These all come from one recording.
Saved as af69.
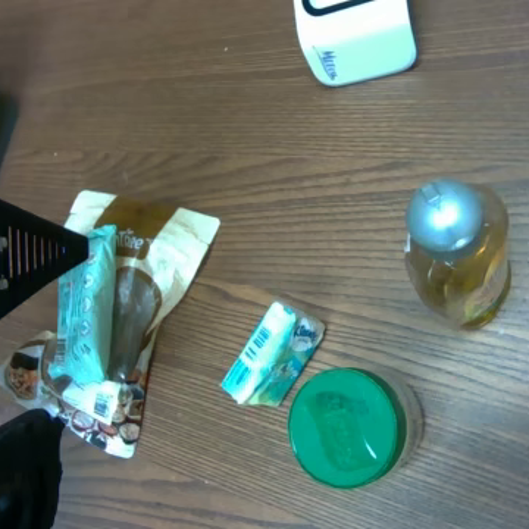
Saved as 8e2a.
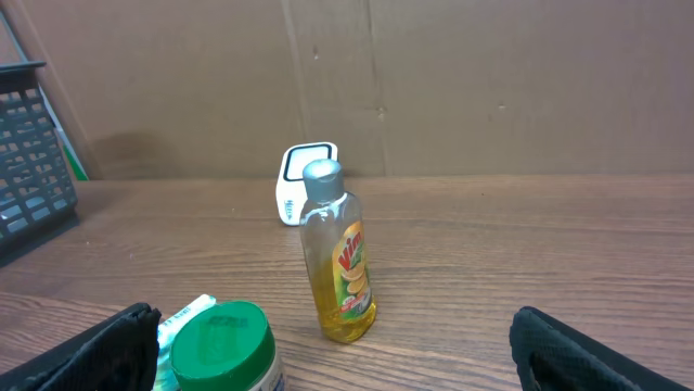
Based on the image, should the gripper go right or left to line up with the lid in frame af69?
right

